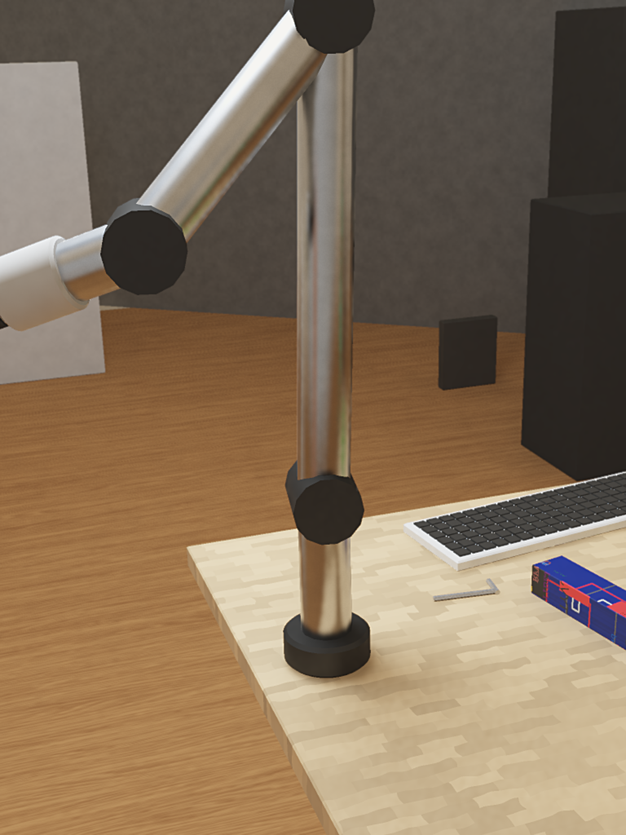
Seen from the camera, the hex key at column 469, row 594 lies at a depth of 128 centimeters.
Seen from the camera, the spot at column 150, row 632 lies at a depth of 253 centimeters.
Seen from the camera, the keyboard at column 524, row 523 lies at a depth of 143 centimeters.
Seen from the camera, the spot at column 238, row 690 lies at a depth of 230 centimeters.
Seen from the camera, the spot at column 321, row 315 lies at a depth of 102 centimeters.
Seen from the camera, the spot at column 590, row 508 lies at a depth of 147 centimeters.
